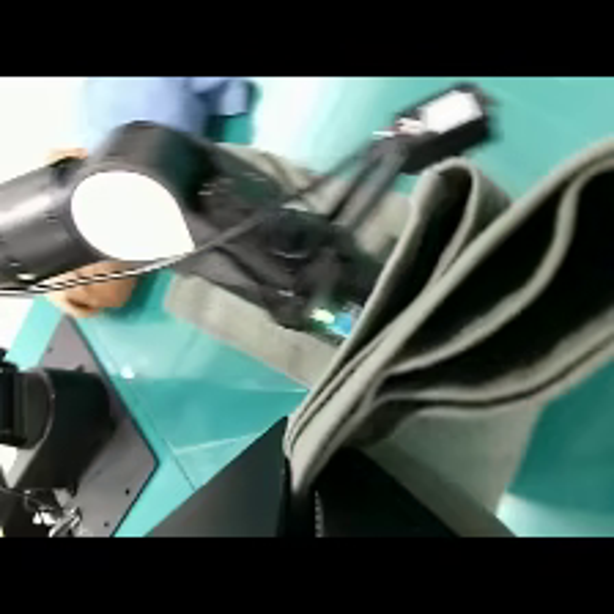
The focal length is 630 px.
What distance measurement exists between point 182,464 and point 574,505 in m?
0.37

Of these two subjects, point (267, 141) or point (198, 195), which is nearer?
point (198, 195)

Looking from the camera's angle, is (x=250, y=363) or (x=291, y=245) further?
(x=250, y=363)

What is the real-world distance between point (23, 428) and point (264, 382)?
11.30 inches

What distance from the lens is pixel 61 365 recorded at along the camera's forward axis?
81.2 cm

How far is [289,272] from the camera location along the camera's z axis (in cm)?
34.4

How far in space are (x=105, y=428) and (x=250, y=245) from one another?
449mm

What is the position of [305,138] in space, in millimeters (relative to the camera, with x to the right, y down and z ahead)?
(35, -183, 567)

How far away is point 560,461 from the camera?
14.80 inches

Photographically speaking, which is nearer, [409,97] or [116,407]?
[409,97]

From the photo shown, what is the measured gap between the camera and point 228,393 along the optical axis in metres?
0.59

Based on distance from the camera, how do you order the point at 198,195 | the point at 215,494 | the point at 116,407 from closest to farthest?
1. the point at 215,494
2. the point at 198,195
3. the point at 116,407

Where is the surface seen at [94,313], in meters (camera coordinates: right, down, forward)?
(-0.194, -0.031, 0.709)

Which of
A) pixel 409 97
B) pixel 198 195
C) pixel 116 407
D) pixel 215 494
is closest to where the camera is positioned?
pixel 215 494

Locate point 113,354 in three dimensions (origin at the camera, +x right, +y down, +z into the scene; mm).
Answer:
(-179, 16, 734)

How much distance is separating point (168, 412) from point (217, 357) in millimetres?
91

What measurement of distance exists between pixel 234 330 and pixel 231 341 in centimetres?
1.1

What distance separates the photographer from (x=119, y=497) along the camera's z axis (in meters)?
0.69

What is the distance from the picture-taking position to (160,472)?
0.65 metres

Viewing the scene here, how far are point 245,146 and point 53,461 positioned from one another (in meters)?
0.40

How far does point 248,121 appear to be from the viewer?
626mm

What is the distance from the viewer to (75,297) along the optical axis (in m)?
0.69

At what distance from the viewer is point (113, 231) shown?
1.142 feet
